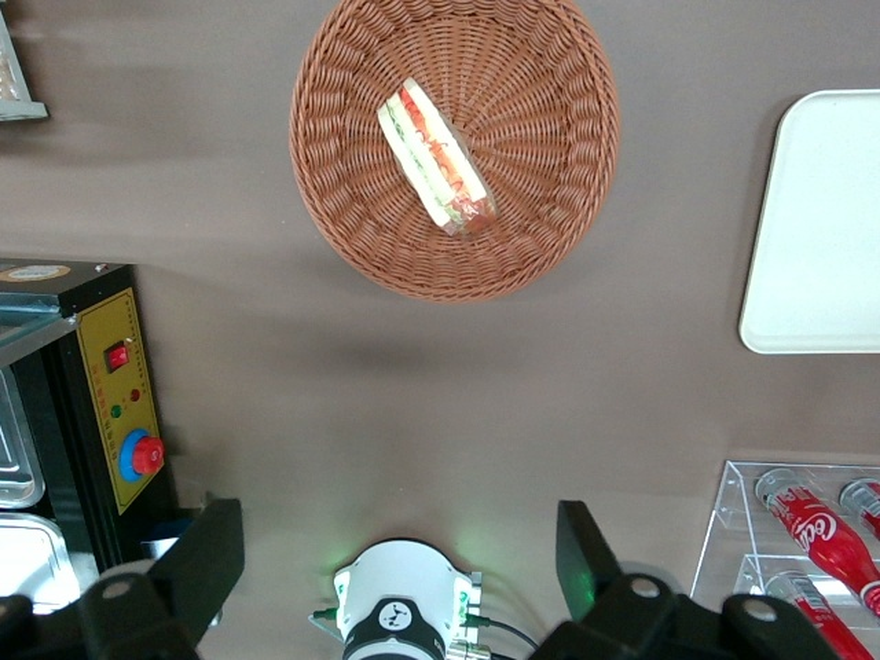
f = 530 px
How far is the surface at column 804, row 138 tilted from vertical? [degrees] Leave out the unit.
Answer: 88
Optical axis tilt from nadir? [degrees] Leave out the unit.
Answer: 21
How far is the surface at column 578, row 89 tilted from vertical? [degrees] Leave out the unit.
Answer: 25
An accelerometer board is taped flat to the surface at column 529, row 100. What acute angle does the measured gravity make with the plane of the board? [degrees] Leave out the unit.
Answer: 84
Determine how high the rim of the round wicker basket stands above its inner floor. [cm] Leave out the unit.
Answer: 4.4
